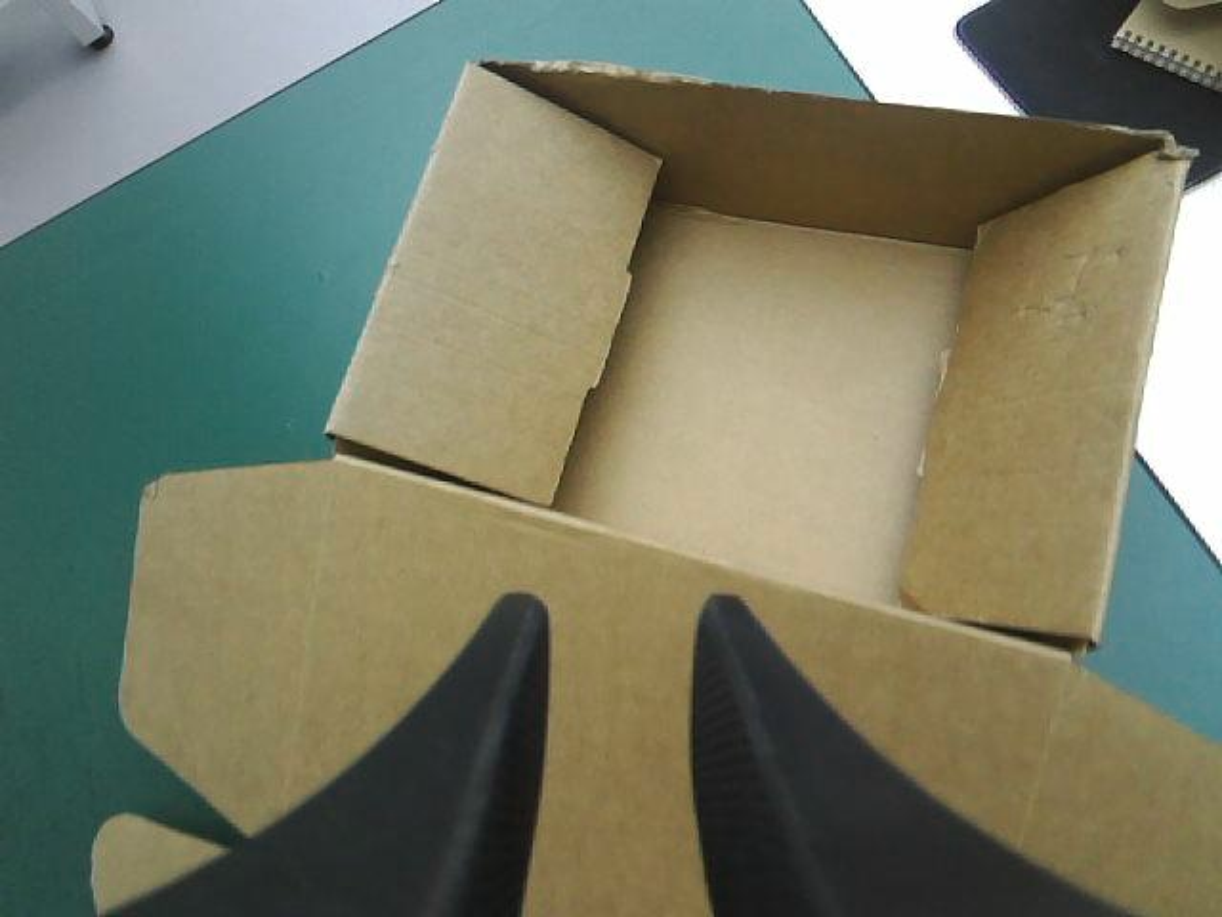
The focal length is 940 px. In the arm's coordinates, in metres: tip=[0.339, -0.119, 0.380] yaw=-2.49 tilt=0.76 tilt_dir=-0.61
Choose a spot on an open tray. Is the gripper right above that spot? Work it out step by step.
Open tray: at (783, 400)
Going straight down, the gripper lands at: (800, 734)
Gap right in the image ≈ 0.001 m
Gap up in the image ≈ 0.144 m
Image right, in the arm's axes = (cos(yaw), sin(yaw)) = (cos(-2.49), sin(-2.49)) = (-0.795, -0.606)
Image up, in the arm's axes = (-sin(yaw), cos(yaw)) = (0.606, -0.795)
Move = gap right · image right + gap up · image up = 0.001 · (-0.795, -0.606) + 0.144 · (0.606, -0.795) = (0.086, -0.115) m
Target = tip + move = (0.339, -0.119) + (0.086, -0.115) = (0.425, -0.234) m
Length of the move = √(0.086² + (-0.115)²) = 0.144 m
Lined up (within 0.02 m)? 0.144 ≥ 0.02, so no
